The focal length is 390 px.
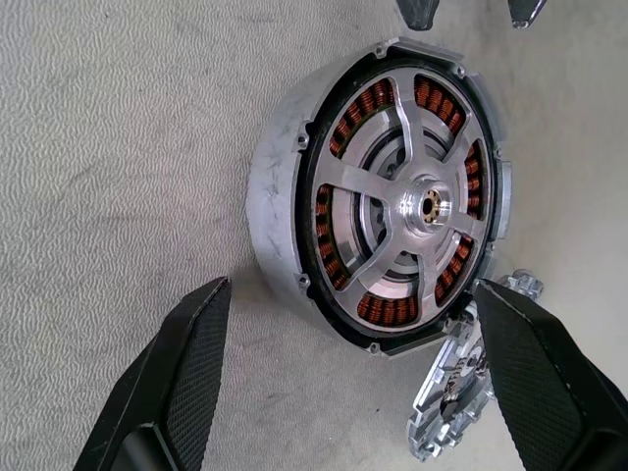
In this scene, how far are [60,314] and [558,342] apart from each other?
0.112 metres

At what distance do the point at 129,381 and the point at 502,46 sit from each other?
22.4cm

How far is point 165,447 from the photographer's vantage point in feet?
0.204

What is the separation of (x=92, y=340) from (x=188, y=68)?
3.09 inches

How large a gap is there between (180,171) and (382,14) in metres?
0.098

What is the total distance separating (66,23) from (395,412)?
18.2 cm

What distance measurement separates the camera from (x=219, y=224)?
115 mm

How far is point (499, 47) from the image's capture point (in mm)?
197

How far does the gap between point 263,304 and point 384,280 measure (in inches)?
1.55

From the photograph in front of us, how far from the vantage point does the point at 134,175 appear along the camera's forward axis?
0.102 meters

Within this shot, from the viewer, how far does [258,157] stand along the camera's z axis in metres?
0.113

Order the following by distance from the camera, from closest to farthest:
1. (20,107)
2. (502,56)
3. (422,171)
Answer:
(20,107) < (422,171) < (502,56)

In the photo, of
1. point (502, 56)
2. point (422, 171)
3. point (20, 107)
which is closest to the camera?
point (20, 107)

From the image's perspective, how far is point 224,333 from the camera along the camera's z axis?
0.092m

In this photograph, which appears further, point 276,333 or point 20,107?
point 276,333

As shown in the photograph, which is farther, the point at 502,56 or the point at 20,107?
the point at 502,56

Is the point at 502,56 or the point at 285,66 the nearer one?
the point at 285,66

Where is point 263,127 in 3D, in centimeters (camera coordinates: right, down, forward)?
(-1.4, -3.4, 12.1)

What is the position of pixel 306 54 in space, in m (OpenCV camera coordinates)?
(-0.001, -0.060, 0.128)

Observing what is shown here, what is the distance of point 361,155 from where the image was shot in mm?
112

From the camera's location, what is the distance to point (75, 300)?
0.097m

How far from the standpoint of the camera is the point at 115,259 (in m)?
0.101

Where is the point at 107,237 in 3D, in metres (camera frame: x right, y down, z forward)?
(-0.052, 0.001, 0.100)
